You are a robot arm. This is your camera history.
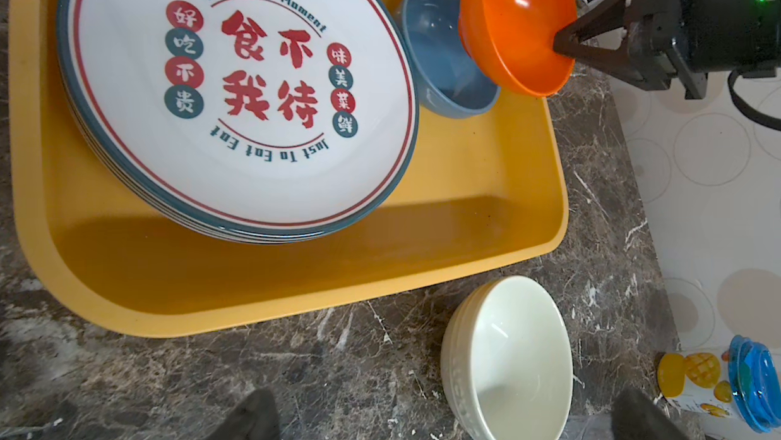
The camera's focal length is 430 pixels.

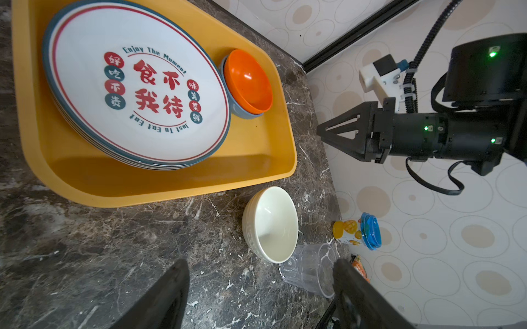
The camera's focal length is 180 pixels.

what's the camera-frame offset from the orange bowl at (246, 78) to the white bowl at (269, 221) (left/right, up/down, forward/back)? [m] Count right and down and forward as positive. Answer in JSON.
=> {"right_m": 0.047, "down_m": 0.263, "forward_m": -0.012}
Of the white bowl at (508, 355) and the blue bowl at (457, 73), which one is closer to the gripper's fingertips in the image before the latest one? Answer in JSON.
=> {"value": "white bowl"}
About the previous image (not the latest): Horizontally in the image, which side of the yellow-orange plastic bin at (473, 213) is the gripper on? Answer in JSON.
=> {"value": "left"}
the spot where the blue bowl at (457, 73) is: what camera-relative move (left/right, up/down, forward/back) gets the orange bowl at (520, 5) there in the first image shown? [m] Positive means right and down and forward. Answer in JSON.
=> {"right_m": -0.049, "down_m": 0.035, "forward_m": 0.076}
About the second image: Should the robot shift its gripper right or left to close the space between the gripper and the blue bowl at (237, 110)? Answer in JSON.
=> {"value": "left"}
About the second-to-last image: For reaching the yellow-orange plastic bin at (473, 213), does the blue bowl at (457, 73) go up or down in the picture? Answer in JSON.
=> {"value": "down"}
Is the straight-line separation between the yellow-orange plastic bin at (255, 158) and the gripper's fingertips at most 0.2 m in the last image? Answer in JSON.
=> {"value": false}
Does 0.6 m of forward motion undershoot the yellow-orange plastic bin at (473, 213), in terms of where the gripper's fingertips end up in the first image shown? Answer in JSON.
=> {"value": false}
